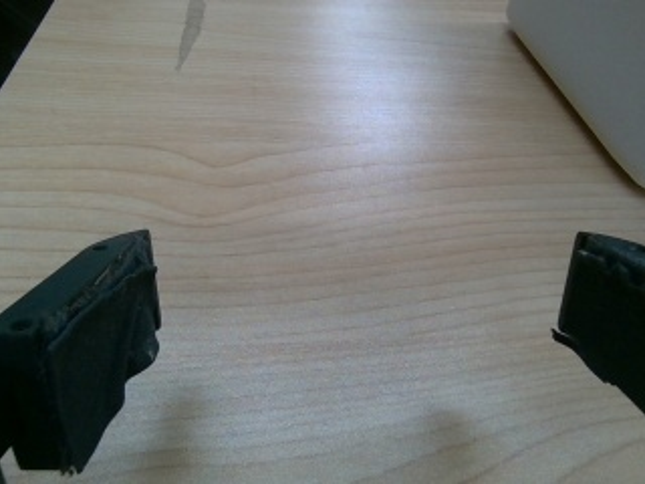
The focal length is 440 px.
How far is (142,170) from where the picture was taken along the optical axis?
6.27 inches

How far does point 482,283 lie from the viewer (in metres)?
0.144

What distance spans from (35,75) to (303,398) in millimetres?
182

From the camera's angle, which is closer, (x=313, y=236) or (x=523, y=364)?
(x=523, y=364)

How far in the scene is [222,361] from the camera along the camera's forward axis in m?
0.117

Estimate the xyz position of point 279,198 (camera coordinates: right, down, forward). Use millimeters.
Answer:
(-16, -16, 157)

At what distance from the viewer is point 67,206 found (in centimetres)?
14.5

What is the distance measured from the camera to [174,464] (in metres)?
0.100

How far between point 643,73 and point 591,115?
29 millimetres

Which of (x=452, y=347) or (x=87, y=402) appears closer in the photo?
(x=87, y=402)

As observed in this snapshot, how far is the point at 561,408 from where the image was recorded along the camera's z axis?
0.120 metres

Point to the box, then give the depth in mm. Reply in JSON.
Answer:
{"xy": [631, 91], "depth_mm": 174}

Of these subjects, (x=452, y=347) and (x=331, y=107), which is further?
(x=331, y=107)

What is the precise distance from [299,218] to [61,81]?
127 millimetres

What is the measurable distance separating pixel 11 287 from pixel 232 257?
6.4 centimetres

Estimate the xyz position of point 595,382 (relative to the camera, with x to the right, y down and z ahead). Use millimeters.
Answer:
(78, 40, 126)

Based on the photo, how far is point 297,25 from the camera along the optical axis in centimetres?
24.3

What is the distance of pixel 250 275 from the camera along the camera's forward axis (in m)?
0.136
